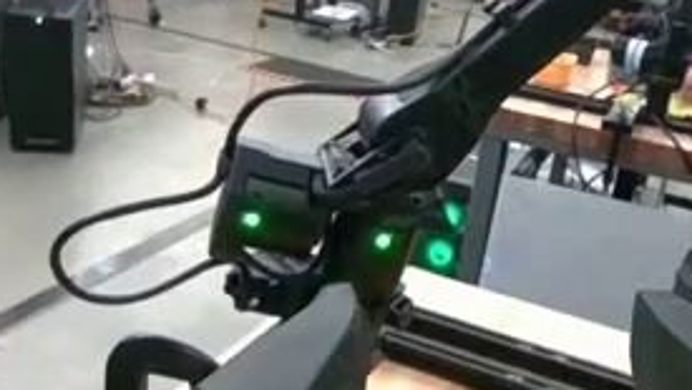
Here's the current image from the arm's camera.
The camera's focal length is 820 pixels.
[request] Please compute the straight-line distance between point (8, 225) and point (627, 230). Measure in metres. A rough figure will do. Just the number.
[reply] 2.2
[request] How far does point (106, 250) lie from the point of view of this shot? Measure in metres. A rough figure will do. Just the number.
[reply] 2.8
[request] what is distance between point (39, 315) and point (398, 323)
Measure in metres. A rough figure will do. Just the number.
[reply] 1.9
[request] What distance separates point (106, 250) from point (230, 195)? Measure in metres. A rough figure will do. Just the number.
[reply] 2.4
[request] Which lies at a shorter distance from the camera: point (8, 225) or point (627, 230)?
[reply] point (627, 230)
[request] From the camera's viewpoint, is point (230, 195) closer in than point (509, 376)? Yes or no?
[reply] yes
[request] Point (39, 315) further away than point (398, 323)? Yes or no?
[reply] yes
